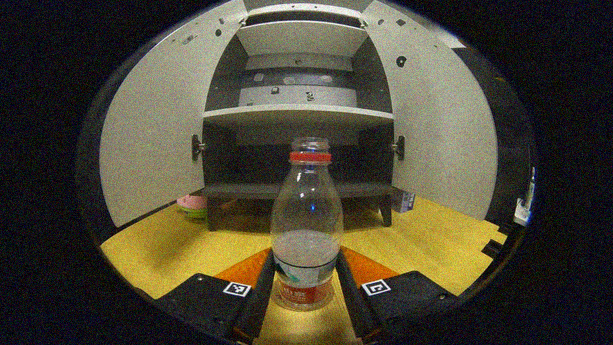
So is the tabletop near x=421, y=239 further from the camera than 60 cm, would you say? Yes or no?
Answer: no
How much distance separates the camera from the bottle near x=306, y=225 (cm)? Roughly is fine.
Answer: approximately 9 cm
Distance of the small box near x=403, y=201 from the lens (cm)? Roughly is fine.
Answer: approximately 42 cm
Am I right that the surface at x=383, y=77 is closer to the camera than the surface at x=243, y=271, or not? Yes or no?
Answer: no
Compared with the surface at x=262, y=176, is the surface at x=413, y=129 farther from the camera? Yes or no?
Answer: no
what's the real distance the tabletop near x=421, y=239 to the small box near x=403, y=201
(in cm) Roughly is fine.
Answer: approximately 18 cm
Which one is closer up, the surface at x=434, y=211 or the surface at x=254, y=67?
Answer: the surface at x=434, y=211
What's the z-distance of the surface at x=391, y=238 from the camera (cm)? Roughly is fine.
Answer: approximately 31 cm
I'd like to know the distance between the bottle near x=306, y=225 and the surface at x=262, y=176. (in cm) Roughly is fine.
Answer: approximately 40 cm
